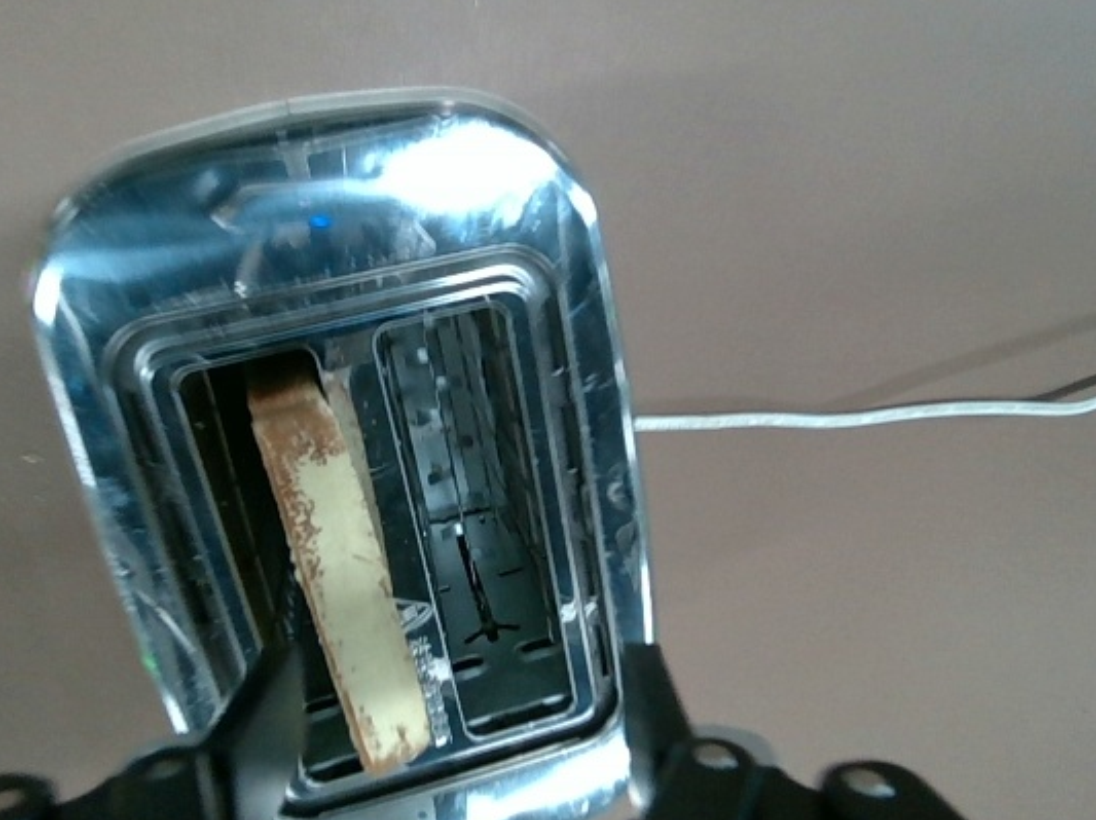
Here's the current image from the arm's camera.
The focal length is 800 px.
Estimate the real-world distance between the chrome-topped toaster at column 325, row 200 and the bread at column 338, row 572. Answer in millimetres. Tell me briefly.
Just about 96 mm.
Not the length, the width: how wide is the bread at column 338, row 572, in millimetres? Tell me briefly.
22 mm wide.
